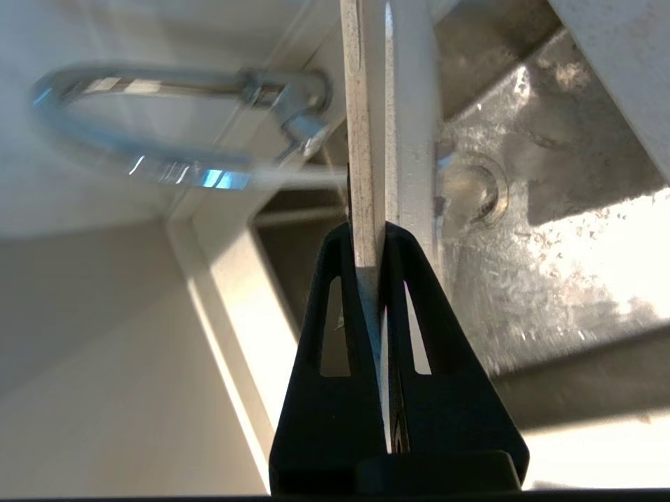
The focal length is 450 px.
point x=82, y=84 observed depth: 333mm
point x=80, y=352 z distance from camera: 703mm
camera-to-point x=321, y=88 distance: 567mm
